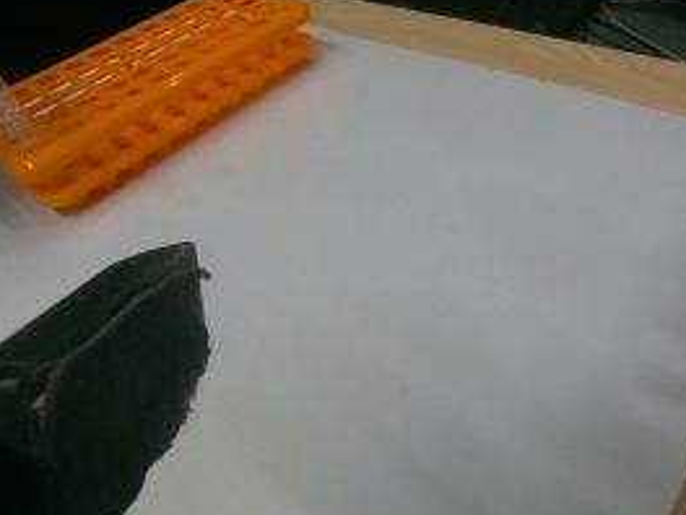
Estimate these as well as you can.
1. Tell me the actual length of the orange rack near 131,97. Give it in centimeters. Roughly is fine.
I'd say 24 centimeters.
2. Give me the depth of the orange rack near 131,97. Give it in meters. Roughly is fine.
It's about 0.38 meters away.
